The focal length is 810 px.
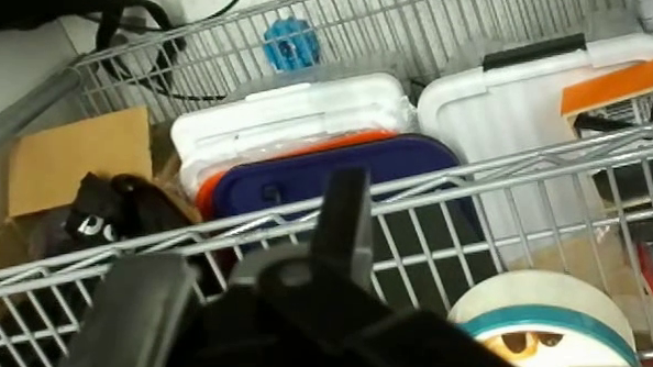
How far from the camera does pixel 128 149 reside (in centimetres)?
103.3

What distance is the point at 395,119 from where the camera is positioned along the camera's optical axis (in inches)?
36.33

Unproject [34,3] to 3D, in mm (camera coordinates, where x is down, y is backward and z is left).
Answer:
(-225, -1047, 356)

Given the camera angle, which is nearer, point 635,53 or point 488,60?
point 635,53

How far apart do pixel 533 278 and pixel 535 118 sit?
0.435 metres

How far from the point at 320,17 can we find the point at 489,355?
1125 mm

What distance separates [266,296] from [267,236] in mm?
425

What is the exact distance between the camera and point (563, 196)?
0.888 meters

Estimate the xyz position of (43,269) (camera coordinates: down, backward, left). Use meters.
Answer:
(0.060, -0.630, 0.201)

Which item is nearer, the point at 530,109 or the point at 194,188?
the point at 530,109

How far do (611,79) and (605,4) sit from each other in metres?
0.250

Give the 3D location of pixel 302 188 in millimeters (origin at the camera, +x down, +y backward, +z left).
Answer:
(5, -941, 25)

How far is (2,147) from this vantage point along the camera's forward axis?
110.3 cm

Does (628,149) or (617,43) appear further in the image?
(617,43)

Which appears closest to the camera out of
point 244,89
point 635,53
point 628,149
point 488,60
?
point 628,149

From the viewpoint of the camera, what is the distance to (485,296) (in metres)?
0.484

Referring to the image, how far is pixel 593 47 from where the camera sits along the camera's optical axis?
32.66 inches

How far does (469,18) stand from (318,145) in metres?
0.317

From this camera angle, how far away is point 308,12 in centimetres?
119.0

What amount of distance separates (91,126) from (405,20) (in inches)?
17.19

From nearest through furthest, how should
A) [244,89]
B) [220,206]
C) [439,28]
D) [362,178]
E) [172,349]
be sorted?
1. [172,349]
2. [362,178]
3. [220,206]
4. [439,28]
5. [244,89]

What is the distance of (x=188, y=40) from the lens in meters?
1.288

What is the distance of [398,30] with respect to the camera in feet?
3.752
